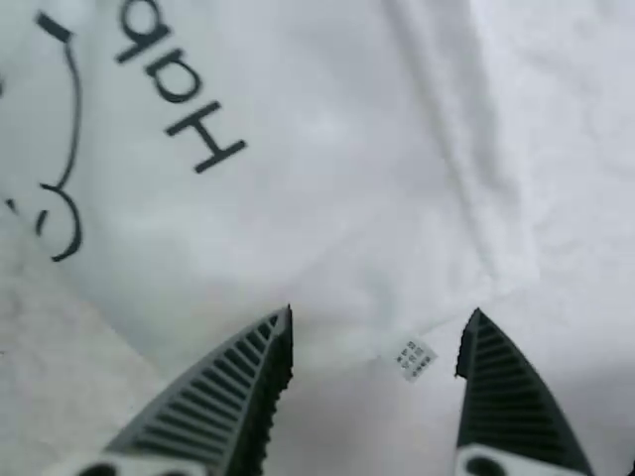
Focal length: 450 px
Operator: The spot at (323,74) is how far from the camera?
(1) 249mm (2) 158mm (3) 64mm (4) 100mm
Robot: (2) 158mm
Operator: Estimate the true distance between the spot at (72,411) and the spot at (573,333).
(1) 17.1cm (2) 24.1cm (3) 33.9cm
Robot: (2) 24.1cm
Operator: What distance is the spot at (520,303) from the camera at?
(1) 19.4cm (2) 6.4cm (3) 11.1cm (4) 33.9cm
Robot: (1) 19.4cm
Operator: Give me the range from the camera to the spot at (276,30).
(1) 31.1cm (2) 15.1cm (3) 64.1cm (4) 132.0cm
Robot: (2) 15.1cm
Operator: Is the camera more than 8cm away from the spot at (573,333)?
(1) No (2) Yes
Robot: (2) Yes
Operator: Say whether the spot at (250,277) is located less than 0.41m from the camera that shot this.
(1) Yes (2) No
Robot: (1) Yes
